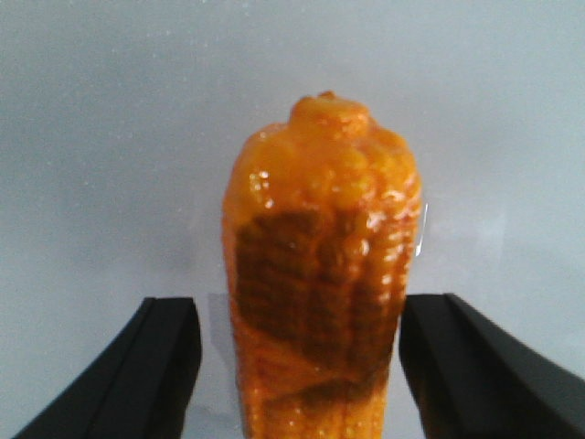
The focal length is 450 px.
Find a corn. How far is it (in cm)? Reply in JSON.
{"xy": [322, 200], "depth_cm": 8.8}
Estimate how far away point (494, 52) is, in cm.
12.2
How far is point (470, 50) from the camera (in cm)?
12.2
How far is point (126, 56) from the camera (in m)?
0.12
